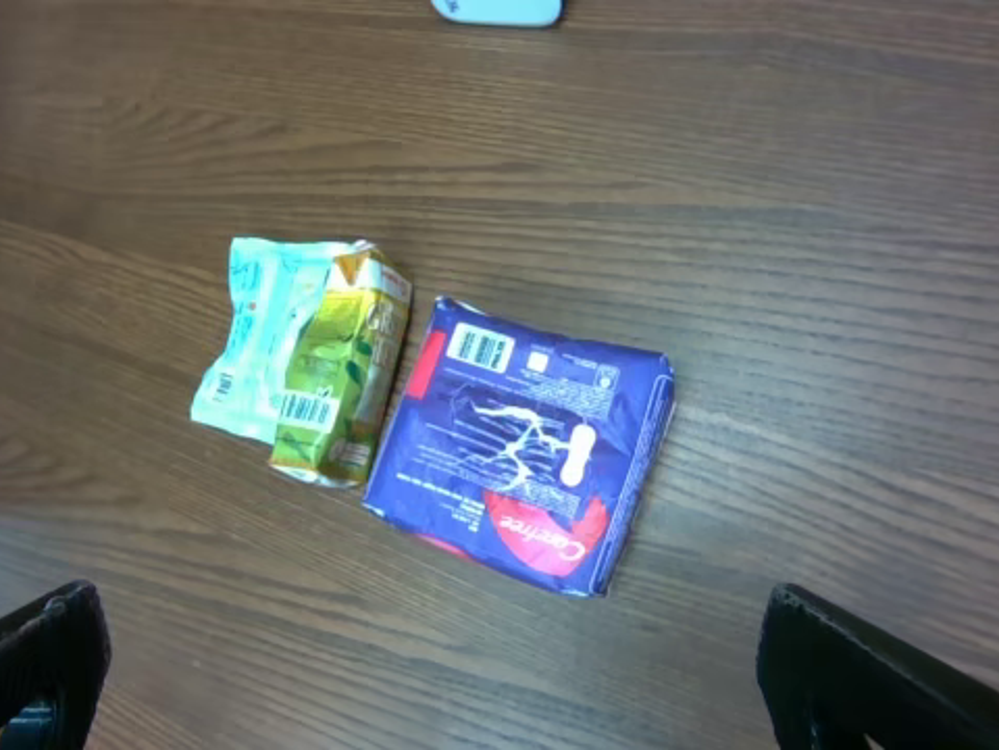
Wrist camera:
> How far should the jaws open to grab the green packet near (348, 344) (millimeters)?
58 millimeters
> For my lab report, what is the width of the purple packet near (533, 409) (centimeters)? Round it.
Close to 12 centimeters.
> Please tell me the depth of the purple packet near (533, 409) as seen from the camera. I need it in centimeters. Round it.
Looks like 33 centimeters.
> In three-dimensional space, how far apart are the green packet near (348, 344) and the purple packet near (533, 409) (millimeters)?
113 millimeters
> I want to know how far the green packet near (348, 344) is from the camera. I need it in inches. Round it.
15 inches or so.
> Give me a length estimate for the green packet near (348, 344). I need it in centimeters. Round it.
It's about 14 centimeters long.
